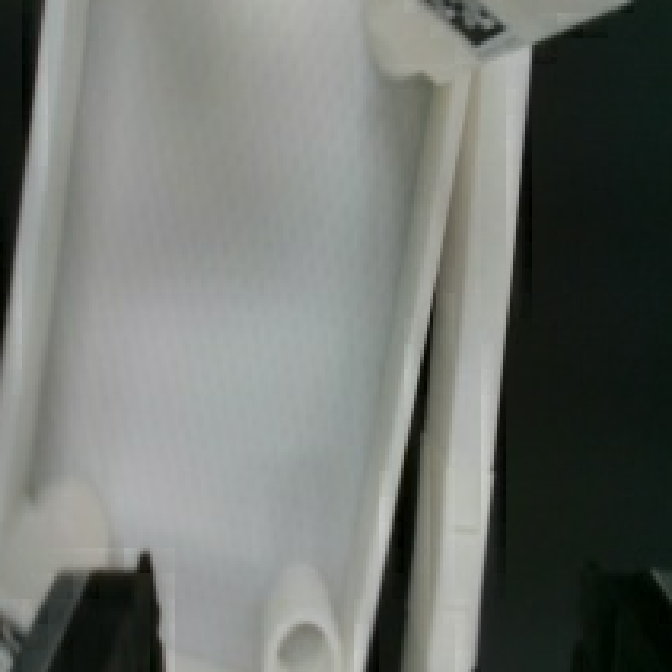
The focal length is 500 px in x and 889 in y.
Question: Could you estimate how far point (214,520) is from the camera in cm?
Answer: 22.6 centimeters.

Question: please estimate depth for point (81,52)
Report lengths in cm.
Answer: 19.7 centimeters.

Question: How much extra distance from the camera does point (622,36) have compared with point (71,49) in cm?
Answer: 4.6 centimeters.

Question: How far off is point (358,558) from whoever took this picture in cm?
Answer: 23.3 centimeters.

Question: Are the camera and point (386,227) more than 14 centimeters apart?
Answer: Yep.

